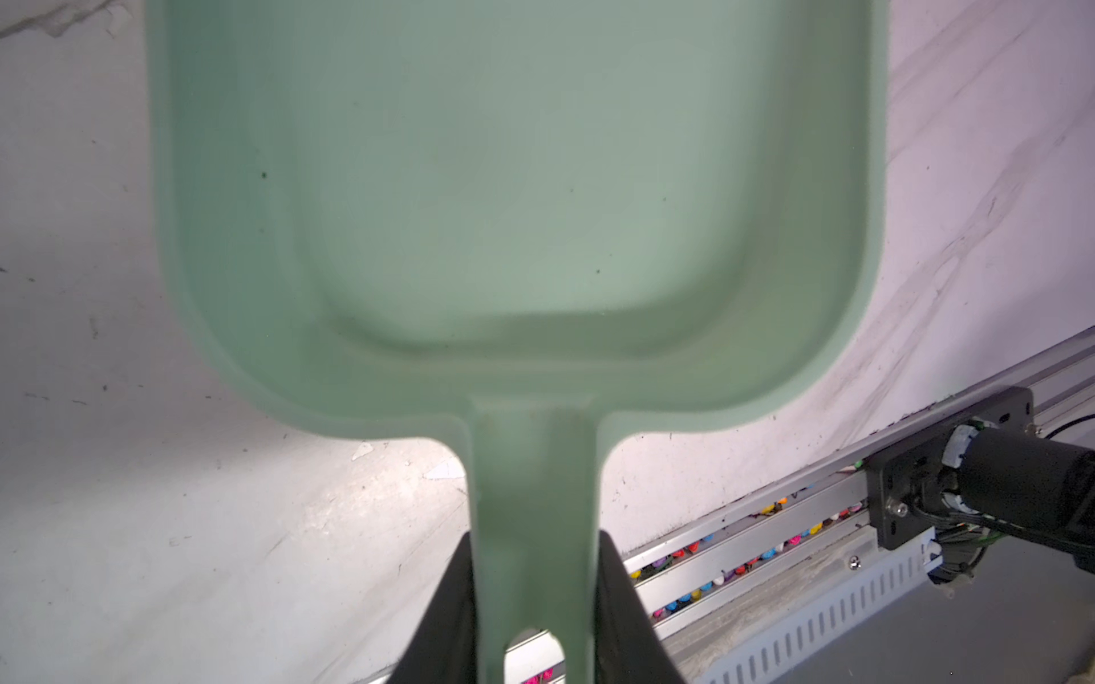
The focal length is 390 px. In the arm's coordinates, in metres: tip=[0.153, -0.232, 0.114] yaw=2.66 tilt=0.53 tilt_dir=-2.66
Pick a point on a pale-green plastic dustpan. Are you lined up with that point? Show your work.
Pale-green plastic dustpan: at (522, 224)
Spot straight below the gripper: (535, 559)
Gap right in the image ≈ -0.001 m
Gap up in the image ≈ 0.077 m
Image right, in the arm's axes = (cos(yaw), sin(yaw)) = (cos(2.66), sin(2.66)) = (-0.886, 0.463)
Image up, in the arm's axes = (-sin(yaw), cos(yaw)) = (-0.463, -0.886)
Move = gap right × image right + gap up × image up = -0.001 × (-0.886, 0.463) + 0.077 × (-0.463, -0.886) = (-0.035, -0.069) m
Goal = tip + move = (0.153, -0.232) + (-0.035, -0.069) = (0.118, -0.301) m
Distance to move = √((-0.035)² + (-0.069)²) = 0.077 m
Lined up (within 0.02 m)? 0.077 ≥ 0.02, so no
